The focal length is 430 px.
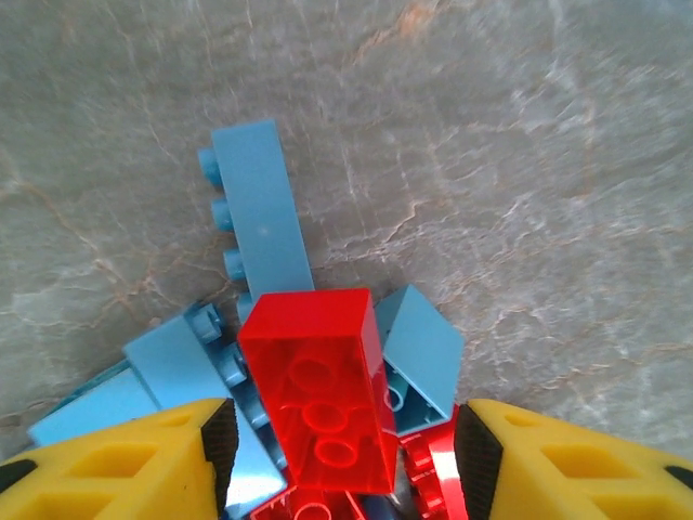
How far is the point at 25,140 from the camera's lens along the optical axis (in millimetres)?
142

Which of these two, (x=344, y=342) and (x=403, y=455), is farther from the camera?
(x=403, y=455)

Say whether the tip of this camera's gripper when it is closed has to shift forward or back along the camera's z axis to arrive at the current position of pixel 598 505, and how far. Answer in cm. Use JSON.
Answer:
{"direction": "back", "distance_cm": 3.7}

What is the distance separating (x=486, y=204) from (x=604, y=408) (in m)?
0.108

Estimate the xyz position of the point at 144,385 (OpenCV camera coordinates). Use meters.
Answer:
(-0.057, 0.036, 0.123)

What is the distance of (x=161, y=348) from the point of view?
12.3 cm

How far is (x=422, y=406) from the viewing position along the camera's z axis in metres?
0.138

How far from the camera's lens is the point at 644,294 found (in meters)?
0.190

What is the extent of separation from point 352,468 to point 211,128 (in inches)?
4.86

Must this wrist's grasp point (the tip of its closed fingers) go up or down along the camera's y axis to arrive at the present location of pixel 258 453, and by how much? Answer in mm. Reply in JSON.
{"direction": "down", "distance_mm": 24}

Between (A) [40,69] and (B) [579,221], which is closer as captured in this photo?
(A) [40,69]

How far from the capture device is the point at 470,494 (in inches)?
3.36

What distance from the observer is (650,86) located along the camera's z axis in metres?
0.186

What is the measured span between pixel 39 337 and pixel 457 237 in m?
0.157

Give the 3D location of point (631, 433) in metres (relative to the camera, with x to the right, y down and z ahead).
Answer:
(0.133, 0.079, 0.193)

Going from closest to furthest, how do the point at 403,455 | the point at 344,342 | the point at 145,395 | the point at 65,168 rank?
1. the point at 344,342
2. the point at 145,395
3. the point at 65,168
4. the point at 403,455

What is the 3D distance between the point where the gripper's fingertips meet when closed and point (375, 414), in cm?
2.5

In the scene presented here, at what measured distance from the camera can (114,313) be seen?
0.490 feet

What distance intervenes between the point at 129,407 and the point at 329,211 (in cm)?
9.2

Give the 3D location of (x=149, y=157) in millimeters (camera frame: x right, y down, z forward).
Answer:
(-67, -36, 149)

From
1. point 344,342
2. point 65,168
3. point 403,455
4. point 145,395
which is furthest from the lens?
point 403,455

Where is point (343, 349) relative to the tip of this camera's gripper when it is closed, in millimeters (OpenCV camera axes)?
(-1, -13, 9)

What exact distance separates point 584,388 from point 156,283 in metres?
0.184

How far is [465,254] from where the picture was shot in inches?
6.82

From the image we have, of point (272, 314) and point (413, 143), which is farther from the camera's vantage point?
point (413, 143)

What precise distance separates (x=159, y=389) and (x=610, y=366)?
0.186m

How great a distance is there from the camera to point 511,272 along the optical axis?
0.177 metres
